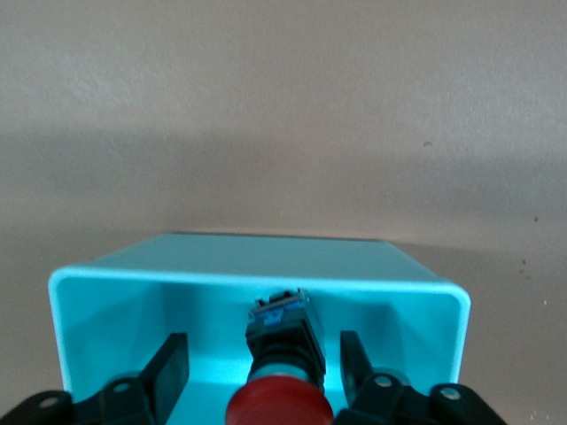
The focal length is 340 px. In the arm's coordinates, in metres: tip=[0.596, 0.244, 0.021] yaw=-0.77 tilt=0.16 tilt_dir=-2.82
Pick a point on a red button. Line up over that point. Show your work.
Red button: pixel (275, 400)
Where the gripper would land: (271, 315)
Gap right in the image: about 0.010 m
Gap up in the image: about 0.013 m, ignoring height (the point only appears below the landing spot because of the viewpoint)
Image right, in the arm's axes = (cos(yaw), sin(yaw)) = (cos(-0.77), sin(-0.77)) = (0.718, -0.696)
Image up, in the arm's axes = (-sin(yaw), cos(yaw)) = (0.696, 0.718)
Move = gap right * image right + gap up * image up = 0.010 * (0.718, -0.696) + 0.013 * (0.696, 0.718) = (0.016, 0.002) m
Target = tip + move = (0.596, 0.244) + (0.016, 0.002) = (0.612, 0.246) m
Distance to move = sqrt(0.016^2 + 0.002^2) = 0.016 m
Already lined up (within 0.02 m)? 0.016 < 0.02, so yes
